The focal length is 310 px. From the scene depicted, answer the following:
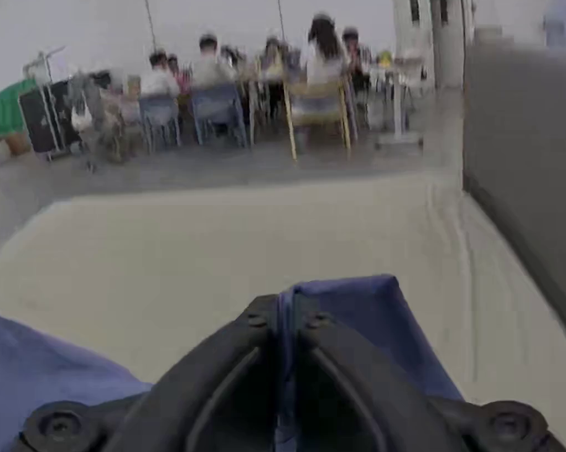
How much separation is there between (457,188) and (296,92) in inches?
76.60

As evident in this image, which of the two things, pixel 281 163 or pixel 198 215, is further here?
pixel 281 163

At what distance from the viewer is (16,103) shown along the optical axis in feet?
19.09

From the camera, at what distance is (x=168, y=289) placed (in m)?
0.83

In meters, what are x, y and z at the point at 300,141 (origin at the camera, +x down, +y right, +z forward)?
(-0.940, 0.192, 3.410)

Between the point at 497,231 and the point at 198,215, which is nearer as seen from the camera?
the point at 497,231

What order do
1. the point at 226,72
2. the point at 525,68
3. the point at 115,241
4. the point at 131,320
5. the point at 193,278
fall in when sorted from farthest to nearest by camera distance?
the point at 226,72 > the point at 115,241 > the point at 193,278 > the point at 131,320 > the point at 525,68

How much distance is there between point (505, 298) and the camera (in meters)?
0.61

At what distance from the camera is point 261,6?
465.3 centimetres

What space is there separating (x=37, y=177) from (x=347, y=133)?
4439 mm

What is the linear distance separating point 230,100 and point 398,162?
1.72 metres

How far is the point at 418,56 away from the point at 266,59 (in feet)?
7.01

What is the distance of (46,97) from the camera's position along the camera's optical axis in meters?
3.86

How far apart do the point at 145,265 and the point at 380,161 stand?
7.488 feet

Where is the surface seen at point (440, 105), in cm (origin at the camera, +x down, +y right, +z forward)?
(-181.8, 249.6, 430.0)

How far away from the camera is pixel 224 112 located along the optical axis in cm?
299.9

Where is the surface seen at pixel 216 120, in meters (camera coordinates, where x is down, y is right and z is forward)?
(-1.068, -0.691, 3.041)

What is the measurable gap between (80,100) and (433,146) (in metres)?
3.93

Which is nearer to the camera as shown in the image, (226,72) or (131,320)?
(131,320)

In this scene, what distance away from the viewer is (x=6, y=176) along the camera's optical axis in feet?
13.81

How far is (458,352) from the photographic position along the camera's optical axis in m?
0.54

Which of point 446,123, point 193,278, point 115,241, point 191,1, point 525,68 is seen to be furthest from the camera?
point 191,1

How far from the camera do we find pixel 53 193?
304.6cm
